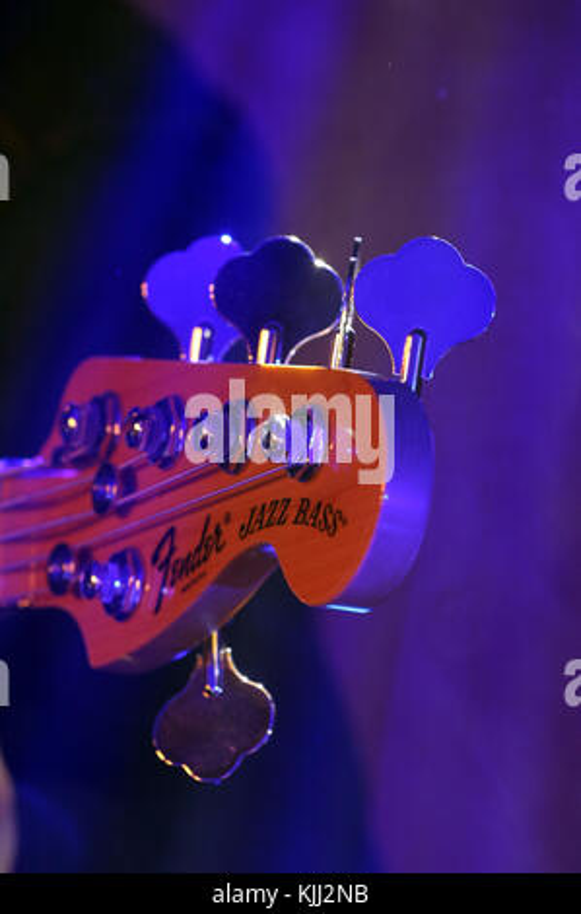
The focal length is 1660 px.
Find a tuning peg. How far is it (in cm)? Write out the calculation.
Location: (214, 718)
Opposite edges: (189, 774), (230, 650)
Span in the image = √((230 − 189)² + (774 − 650)²) = 131 px
True span ≈ 3.8 cm
Distance from the camera = focal length × true span / span in the image = 1660 × 3.8 / 131 = 48.2 cm
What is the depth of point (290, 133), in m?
0.607
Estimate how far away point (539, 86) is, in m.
0.546
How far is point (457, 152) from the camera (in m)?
0.563
